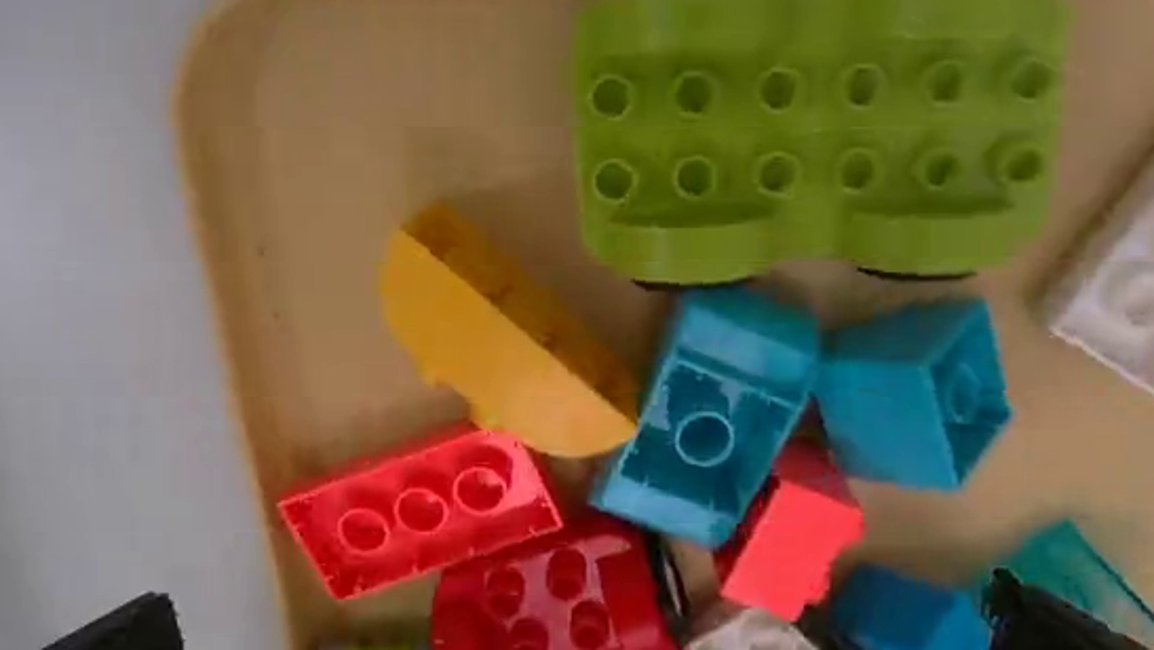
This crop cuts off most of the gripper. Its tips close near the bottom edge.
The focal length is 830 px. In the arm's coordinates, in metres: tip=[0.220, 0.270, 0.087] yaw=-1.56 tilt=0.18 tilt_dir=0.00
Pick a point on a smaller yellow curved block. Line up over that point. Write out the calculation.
Smaller yellow curved block: at (486, 330)
Spot straight below the gripper: (587, 398)
Gap right in the picture ≈ -0.021 m
Gap up in the picture ≈ 0.015 m
Picture right, in the arm's axes = (cos(yaw), sin(yaw)) = (cos(-1.56), sin(-1.56)) = (0.011, -1.000)
Picture up, in the arm's axes = (-sin(yaw), cos(yaw)) = (1.000, 0.011)
Move = gap right × picture right + gap up × picture up = -0.021 × (0.011, -1.000) + 0.015 × (1.000, 0.011) = (0.015, 0.021) m
Goal = tip + move = (0.220, 0.270) + (0.015, 0.021) = (0.235, 0.291) m
Distance to move = √(0.015² + 0.021²) = 0.026 m
Lined up to begin with (within 0.02 m)? 0.026 ≥ 0.02, so no
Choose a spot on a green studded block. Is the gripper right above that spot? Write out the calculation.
Green studded block: at (870, 123)
Spot straight below the gripper: (587, 398)
Gap right in the picture ≈ 0.056 m
Gap up in the picture ≈ 0.055 m
Picture right, in the arm's axes = (cos(yaw), sin(yaw)) = (cos(-1.56), sin(-1.56)) = (0.011, -1.000)
Picture up, in the arm's axes = (-sin(yaw), cos(yaw)) = (1.000, 0.011)
Move = gap right × picture right + gap up × picture up = 0.056 × (0.011, -1.000) + 0.055 × (1.000, 0.011) = (0.056, -0.055) m
Goal = tip + move = (0.220, 0.270) + (0.056, -0.055) = (0.276, 0.215) m
Distance to move = √(0.056² + (-0.055)²) = 0.078 m
Lined up (within 0.02 m)? 0.078 ≥ 0.02, so no
